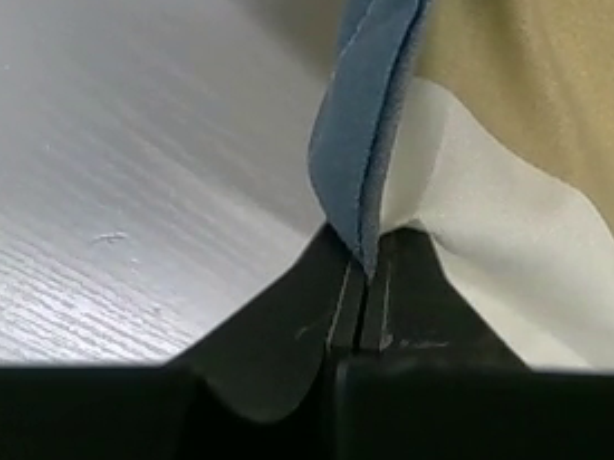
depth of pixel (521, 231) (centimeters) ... 17
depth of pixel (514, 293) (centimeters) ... 18
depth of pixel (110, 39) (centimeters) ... 22
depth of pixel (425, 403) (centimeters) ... 3
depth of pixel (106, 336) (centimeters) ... 26
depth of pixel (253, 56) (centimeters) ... 23
